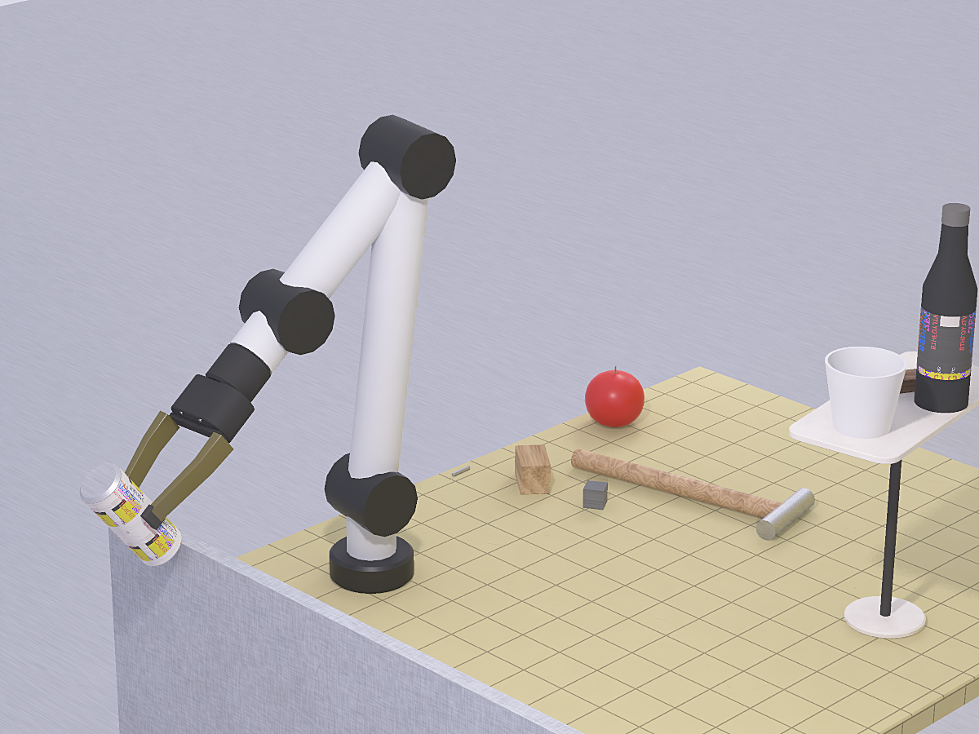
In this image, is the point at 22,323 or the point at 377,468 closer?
the point at 377,468

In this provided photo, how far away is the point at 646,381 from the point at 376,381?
2.426 meters

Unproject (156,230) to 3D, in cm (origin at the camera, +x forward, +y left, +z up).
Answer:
(628.1, 78.1, 32.0)

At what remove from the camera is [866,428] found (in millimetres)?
2902

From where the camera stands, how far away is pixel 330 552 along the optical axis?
3187mm

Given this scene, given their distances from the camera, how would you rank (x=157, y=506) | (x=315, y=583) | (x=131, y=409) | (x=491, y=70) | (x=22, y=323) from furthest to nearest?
(x=491, y=70), (x=22, y=323), (x=131, y=409), (x=315, y=583), (x=157, y=506)

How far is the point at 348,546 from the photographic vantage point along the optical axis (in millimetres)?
3176

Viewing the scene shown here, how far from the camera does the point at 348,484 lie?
3.137 metres

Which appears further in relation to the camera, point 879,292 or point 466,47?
point 466,47

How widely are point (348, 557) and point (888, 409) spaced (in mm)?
681

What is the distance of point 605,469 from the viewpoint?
345.1cm

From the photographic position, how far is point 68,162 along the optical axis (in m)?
6.734

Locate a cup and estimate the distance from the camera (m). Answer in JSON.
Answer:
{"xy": [864, 390], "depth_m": 2.876}

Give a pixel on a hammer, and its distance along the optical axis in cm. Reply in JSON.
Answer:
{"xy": [702, 491], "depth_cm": 338.1}

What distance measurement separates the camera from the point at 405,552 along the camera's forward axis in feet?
10.446

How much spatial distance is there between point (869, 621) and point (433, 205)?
3.479m

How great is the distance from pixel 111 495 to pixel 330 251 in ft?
1.222

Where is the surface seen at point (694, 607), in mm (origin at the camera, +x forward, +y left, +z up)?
(3134, -240, -282)

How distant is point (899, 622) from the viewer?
121.56 inches
